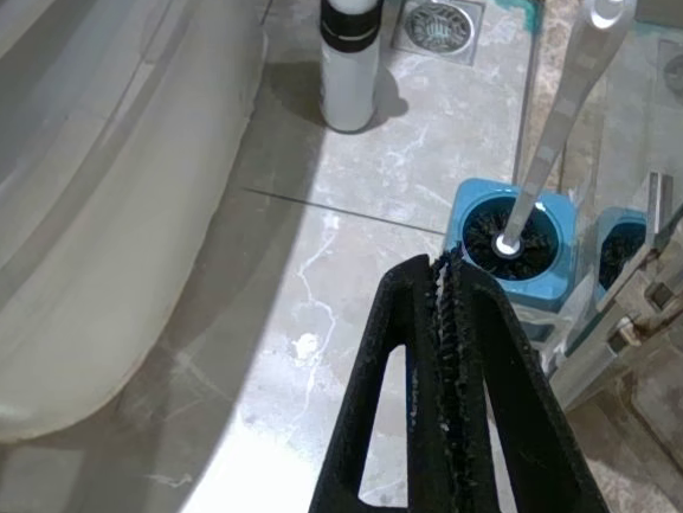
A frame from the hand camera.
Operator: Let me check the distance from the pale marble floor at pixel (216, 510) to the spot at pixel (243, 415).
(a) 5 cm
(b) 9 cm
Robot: (b)
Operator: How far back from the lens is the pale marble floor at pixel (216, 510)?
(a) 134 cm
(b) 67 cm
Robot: (b)
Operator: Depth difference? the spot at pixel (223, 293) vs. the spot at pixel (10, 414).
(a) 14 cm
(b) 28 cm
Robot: (a)
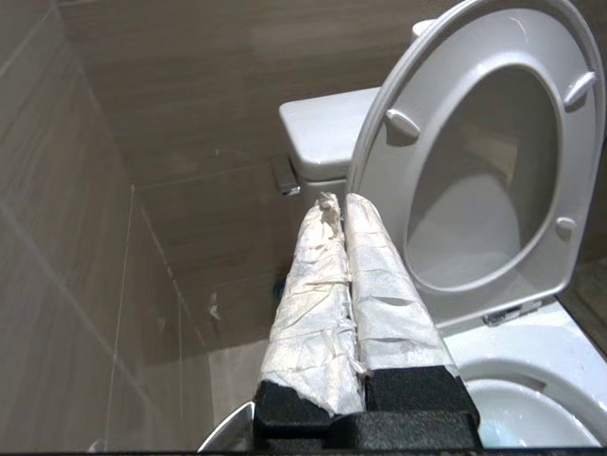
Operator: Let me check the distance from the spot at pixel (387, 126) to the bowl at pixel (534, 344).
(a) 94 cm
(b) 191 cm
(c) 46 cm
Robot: (c)
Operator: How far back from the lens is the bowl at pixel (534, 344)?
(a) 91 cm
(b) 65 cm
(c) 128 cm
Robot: (b)
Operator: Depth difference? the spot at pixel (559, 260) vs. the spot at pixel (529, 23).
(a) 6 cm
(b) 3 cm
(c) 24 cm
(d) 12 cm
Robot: (c)
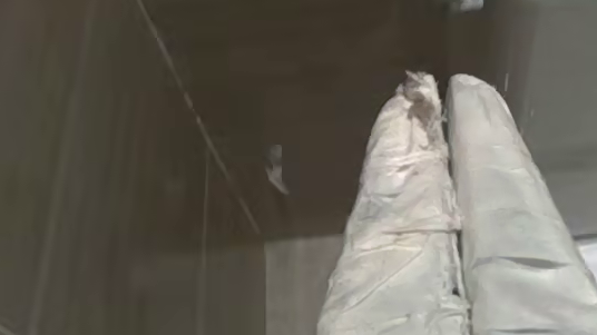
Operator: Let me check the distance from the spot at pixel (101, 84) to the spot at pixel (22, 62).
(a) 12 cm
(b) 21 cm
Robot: (a)
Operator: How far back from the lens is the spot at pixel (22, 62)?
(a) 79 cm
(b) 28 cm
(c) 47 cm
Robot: (c)
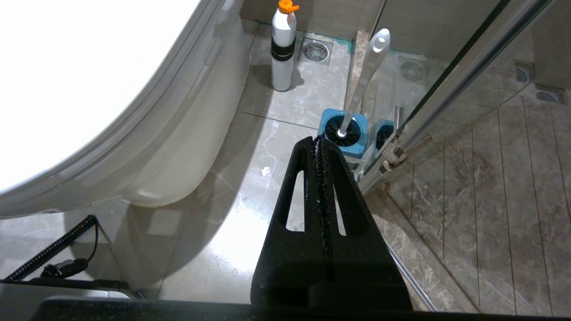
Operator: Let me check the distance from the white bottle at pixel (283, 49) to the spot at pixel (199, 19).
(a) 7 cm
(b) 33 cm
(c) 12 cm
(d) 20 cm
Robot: (b)
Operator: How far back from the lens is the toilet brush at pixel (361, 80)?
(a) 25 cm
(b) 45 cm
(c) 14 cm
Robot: (b)
